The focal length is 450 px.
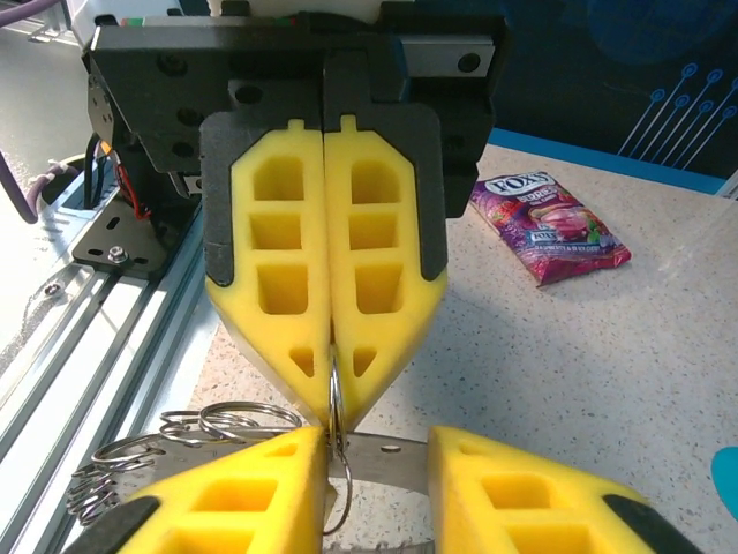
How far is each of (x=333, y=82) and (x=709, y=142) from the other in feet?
2.574

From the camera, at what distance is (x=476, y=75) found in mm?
126

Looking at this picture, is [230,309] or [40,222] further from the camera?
[40,222]

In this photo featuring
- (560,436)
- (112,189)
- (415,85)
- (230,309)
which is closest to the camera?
(230,309)

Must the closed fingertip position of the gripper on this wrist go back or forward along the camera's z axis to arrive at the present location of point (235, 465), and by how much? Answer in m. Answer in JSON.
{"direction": "back", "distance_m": 0.019}

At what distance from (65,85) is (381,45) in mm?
569

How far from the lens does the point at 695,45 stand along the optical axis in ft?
1.890

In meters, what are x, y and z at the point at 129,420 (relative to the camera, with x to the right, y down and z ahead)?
(-0.153, 0.088, 0.284)

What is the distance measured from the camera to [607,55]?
23.35 inches

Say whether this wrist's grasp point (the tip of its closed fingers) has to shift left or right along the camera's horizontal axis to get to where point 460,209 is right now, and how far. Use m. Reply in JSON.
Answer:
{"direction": "right", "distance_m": 0.030}

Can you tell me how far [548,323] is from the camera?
408 mm

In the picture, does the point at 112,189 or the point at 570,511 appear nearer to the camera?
the point at 570,511

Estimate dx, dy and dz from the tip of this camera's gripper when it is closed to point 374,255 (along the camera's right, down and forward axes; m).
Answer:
(-0.001, -0.040, 0.002)

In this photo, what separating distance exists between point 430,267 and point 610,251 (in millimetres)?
445

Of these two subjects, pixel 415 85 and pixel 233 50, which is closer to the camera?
pixel 233 50

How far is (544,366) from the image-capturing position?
1.228ft

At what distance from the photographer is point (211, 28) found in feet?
0.343

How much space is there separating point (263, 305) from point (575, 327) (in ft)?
1.254

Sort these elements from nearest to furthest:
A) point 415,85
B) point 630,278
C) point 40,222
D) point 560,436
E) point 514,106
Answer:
point 415,85 → point 560,436 → point 40,222 → point 630,278 → point 514,106

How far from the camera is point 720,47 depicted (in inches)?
22.69

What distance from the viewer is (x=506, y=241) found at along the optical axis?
469mm

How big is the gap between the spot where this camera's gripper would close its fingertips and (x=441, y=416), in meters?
0.245

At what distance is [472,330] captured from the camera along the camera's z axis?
15.16 inches

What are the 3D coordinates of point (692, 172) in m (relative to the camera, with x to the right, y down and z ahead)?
(0.509, -0.172, 0.707)

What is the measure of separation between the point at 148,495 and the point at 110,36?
0.097 meters

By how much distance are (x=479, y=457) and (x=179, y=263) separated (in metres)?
0.349

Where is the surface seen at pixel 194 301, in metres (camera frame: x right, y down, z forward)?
(-0.140, 0.016, 0.356)
